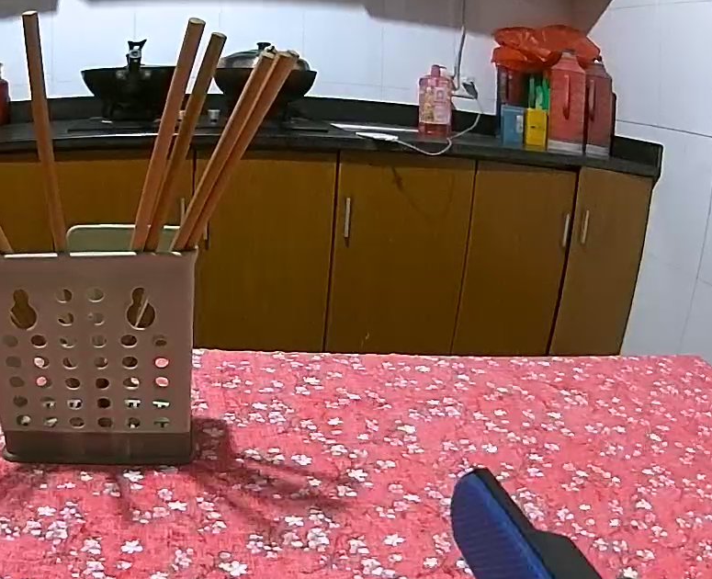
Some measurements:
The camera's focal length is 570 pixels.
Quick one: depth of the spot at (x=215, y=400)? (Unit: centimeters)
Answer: ~42cm
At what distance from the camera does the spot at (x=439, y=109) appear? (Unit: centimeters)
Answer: ~198cm
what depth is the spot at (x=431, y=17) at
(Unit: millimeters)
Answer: ~1972mm
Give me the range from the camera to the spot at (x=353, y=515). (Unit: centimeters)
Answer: ~32cm
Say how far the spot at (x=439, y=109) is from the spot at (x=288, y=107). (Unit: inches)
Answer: ~23in
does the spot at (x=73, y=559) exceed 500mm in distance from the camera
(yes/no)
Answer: no
